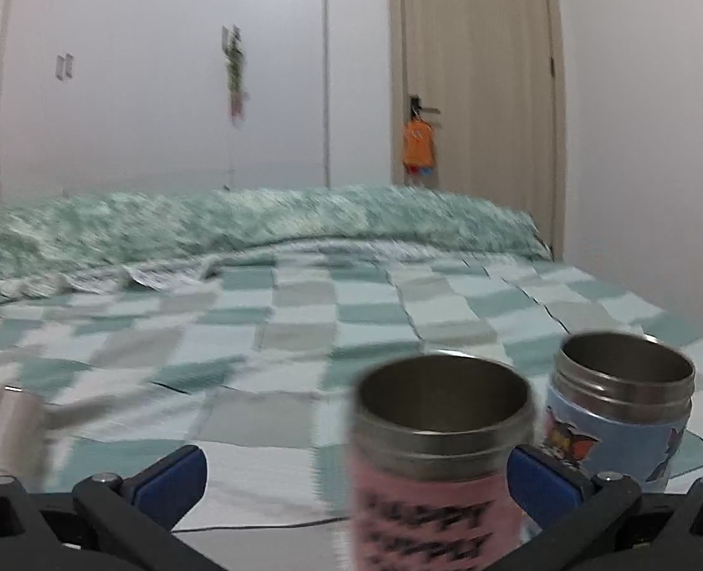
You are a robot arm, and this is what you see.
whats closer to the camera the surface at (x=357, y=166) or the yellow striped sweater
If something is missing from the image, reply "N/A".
N/A

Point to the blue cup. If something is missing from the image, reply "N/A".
(x=623, y=416)

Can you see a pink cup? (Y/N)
Y.

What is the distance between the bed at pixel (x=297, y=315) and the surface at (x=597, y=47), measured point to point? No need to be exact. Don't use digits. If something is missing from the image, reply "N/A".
Seven feet.

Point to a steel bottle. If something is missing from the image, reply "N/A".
(x=2, y=442)

